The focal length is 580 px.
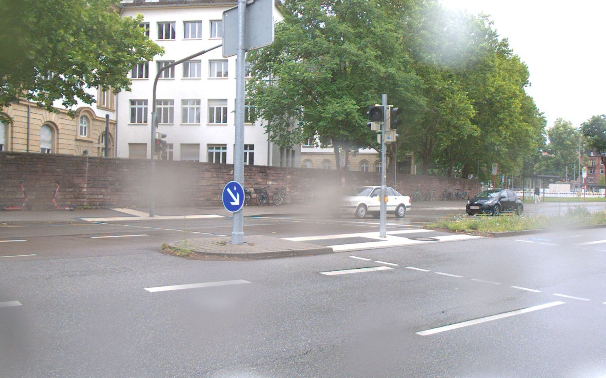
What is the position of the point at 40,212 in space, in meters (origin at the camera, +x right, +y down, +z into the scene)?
(-10.40, 0.88, 23.46)

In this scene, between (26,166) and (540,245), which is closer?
(540,245)

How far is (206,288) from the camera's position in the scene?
7590mm

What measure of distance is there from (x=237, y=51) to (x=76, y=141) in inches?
1401

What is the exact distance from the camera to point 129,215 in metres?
24.2

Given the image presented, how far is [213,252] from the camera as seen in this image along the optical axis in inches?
410

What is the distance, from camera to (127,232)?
15377 mm

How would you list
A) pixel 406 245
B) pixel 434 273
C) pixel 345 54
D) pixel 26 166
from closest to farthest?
pixel 434 273 → pixel 406 245 → pixel 26 166 → pixel 345 54

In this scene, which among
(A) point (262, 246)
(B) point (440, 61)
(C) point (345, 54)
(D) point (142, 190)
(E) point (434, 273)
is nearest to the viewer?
(E) point (434, 273)

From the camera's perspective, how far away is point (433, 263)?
424 inches

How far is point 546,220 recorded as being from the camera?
18288mm

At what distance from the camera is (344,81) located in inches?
1452

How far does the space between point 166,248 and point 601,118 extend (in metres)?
78.4

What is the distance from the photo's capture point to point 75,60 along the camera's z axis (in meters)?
20.0

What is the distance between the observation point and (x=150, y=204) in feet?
94.2

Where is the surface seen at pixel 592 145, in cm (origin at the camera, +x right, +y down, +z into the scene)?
(3935, -566, 7774)

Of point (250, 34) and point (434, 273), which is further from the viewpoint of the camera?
point (250, 34)

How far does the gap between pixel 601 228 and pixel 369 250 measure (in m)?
11.3

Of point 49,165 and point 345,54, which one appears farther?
point 345,54

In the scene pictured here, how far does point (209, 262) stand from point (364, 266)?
263 centimetres

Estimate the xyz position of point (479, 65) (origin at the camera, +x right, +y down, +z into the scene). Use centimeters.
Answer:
(1381, -919, 4494)

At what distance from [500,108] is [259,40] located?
36.4 metres

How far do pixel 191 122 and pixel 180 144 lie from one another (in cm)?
191
